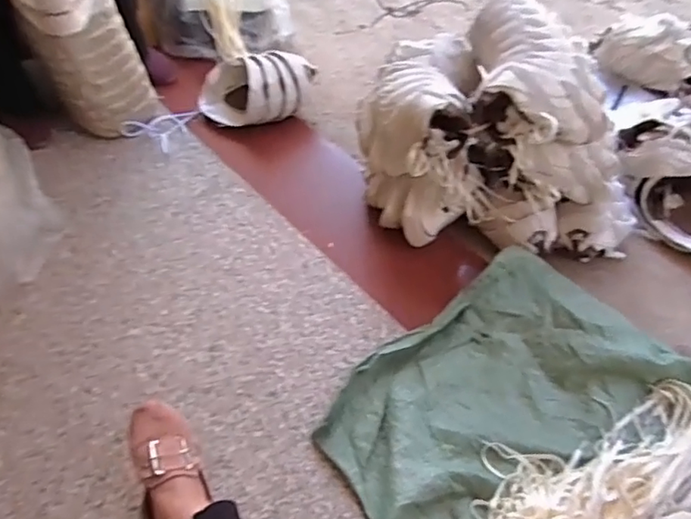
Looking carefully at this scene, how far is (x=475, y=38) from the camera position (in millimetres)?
1116

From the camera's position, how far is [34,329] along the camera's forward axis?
3.515ft

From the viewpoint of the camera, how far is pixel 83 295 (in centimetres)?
111.1

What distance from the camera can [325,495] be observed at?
0.844 metres

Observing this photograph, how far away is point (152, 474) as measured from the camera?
785mm

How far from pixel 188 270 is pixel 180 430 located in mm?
381

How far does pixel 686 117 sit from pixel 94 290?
1333mm

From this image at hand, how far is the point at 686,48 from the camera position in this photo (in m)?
1.482

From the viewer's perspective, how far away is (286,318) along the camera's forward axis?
1046 millimetres

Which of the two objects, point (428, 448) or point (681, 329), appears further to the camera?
point (681, 329)

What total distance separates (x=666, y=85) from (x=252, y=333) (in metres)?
1.325

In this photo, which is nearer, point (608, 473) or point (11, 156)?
point (608, 473)

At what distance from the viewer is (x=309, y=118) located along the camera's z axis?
1.452 meters

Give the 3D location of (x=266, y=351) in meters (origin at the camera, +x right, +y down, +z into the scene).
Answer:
(-0.133, 0.159, 1.008)

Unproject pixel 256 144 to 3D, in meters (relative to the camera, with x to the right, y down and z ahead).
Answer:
(-0.210, -0.277, 1.424)

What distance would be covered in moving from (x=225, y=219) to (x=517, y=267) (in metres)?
0.593

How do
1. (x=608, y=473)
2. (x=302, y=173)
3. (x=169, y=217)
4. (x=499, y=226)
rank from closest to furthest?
(x=608, y=473), (x=499, y=226), (x=169, y=217), (x=302, y=173)

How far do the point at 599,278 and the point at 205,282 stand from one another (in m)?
0.782

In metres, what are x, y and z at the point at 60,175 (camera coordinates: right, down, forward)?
(-0.598, -0.177, 1.283)

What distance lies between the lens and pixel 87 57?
124.6cm

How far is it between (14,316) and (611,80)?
1.645 meters

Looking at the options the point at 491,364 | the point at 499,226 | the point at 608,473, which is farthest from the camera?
the point at 499,226

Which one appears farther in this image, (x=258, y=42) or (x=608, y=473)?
(x=258, y=42)
